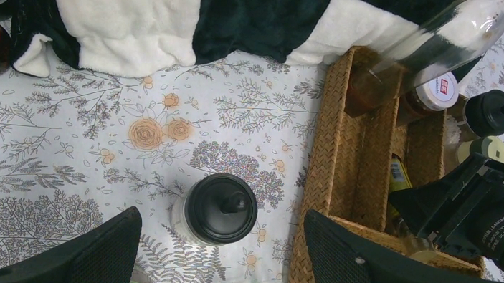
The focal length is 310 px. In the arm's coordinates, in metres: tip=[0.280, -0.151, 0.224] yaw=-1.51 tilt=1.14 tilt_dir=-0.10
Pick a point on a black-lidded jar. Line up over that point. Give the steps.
Black-lidded jar: at (212, 215)
Going straight down, the gripper lands at: (165, 234)
Gap right in the picture: about 0.024 m
Gap up in the picture: about 0.012 m
Picture right, in the arm's axes = (cos(yaw), sin(yaw)) = (cos(-1.51), sin(-1.51)) = (0.061, -0.998)
Picture up, in the arm's axes = (-sin(yaw), cos(yaw)) = (0.998, 0.061)
Move = gap right * picture right + gap up * picture up = 0.024 * (0.061, -0.998) + 0.012 * (0.998, 0.061) = (0.013, -0.023) m
Target = tip + move = (0.280, -0.151) + (0.013, -0.023) = (0.293, -0.174) m
Length of the move = sqrt(0.013^2 + (-0.023)^2) = 0.026 m
Lined up before the move (within 0.02 m)? 0.026 >= 0.02, so no
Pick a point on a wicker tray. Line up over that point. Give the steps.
Wicker tray: at (356, 142)
Going straight down, the gripper lands at: (165, 234)
Gap right in the picture: about 0.278 m
Gap up in the picture: about 0.139 m
Picture right, in the arm's axes = (cos(yaw), sin(yaw)) = (cos(-1.51), sin(-1.51)) = (0.061, -0.998)
Picture up, in the arm's axes = (-sin(yaw), cos(yaw)) = (0.998, 0.061)
Move = gap right * picture right + gap up * picture up = 0.278 * (0.061, -0.998) + 0.139 * (0.998, 0.061) = (0.156, -0.269) m
Target = tip + move = (0.280, -0.151) + (0.156, -0.269) = (0.436, -0.420) m
Length of the move = sqrt(0.156^2 + (-0.269)^2) = 0.311 m
Lined up before the move (within 0.02 m)? 0.311 >= 0.02, so no
